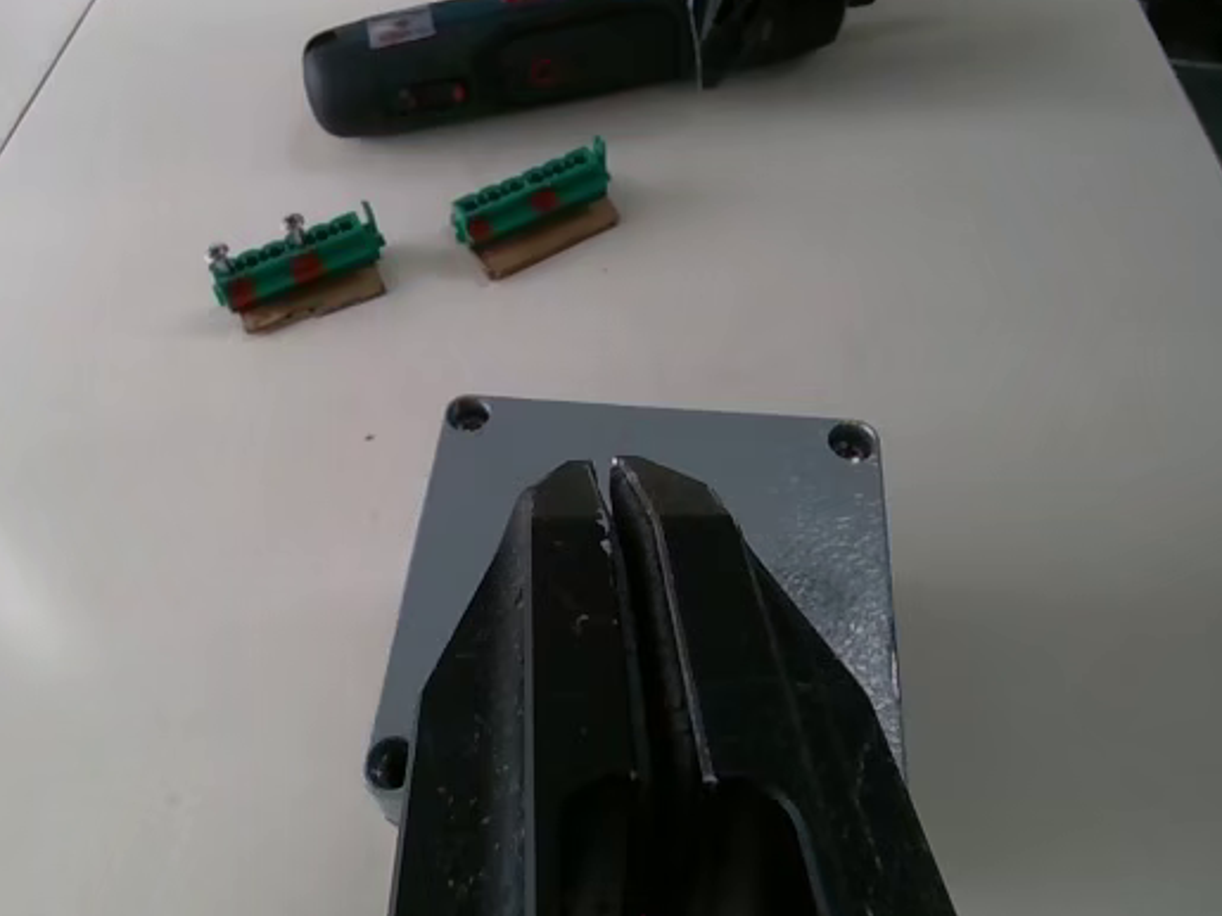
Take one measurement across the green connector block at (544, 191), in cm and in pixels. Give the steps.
Actual size ≈ 4.7 cm
Endpoints: (456, 230), (606, 165)
Apparent size = √((606 - 456)² + (230 - 165)²) = 163 px
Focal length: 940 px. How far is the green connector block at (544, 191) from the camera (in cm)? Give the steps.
Depth = focal length · actual size / apparent size = 940 · 4.7 / 163 = 27.1 cm
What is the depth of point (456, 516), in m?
0.15
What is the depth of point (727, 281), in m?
0.26
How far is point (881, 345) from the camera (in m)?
0.24
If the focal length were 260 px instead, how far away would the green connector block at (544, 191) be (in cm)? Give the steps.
Depth = focal length · actual size / apparent size = 260 · 4.7 / 163 = 7.5 cm
